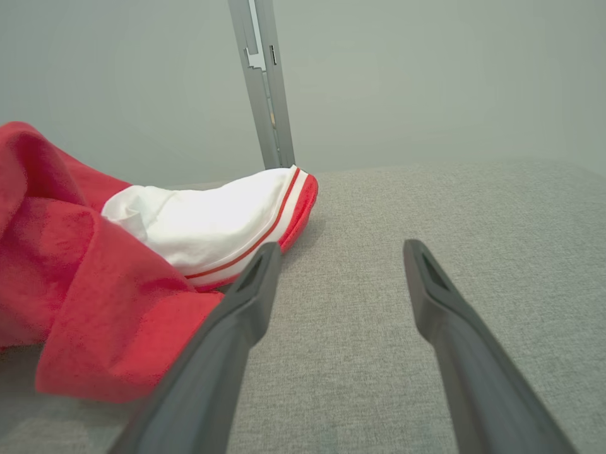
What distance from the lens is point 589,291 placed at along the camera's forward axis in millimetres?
205

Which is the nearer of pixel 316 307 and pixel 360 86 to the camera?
pixel 316 307

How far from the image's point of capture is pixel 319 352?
19.5 centimetres

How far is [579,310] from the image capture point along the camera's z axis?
0.639ft

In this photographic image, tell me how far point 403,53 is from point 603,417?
657 millimetres

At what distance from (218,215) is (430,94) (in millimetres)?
608

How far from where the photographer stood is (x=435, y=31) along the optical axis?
59.1 cm

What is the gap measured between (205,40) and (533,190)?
2.036 feet

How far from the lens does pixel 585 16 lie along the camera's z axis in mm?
557

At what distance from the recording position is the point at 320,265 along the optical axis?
0.259m

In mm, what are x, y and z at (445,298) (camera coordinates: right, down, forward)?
(37, 19, 78)

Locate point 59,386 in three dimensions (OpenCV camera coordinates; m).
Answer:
(-0.112, 0.074, 0.148)

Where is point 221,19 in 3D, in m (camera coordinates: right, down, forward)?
(-0.154, -0.392, 0.595)

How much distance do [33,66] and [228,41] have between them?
0.401m

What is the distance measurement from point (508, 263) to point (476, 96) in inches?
22.45

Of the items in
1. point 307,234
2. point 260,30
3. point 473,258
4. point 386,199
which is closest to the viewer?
point 473,258

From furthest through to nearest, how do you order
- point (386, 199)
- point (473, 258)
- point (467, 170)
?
point (467, 170) > point (386, 199) > point (473, 258)

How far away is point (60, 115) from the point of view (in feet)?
2.295

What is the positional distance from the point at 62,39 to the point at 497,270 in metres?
0.830

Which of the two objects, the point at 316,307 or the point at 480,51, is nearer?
the point at 316,307

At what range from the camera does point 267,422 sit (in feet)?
0.555

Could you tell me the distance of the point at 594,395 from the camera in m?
0.153

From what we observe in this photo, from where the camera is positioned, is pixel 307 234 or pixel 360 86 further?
pixel 360 86
